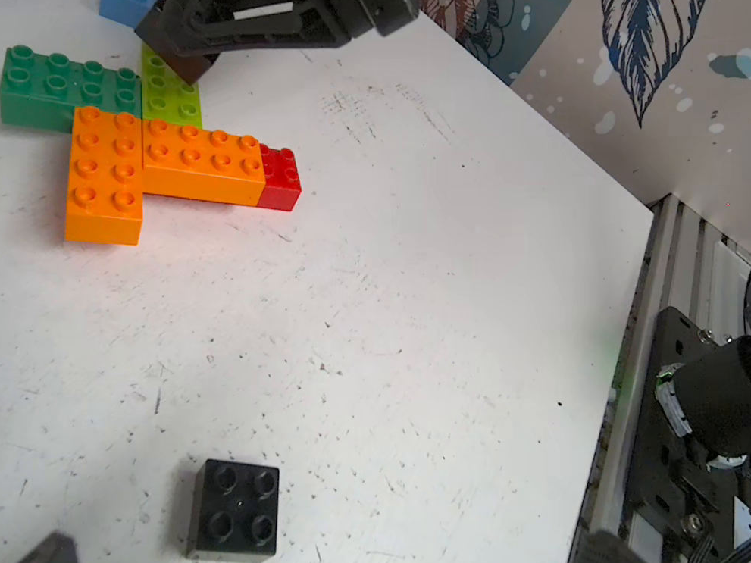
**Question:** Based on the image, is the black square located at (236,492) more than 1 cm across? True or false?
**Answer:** true

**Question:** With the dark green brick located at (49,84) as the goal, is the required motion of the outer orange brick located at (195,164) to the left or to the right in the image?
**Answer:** left

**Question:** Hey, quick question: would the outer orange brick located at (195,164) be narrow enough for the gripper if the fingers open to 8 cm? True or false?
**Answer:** true

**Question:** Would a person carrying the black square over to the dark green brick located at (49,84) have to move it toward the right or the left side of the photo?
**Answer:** left

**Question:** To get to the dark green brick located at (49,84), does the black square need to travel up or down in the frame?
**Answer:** up

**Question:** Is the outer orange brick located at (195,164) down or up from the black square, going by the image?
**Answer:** up

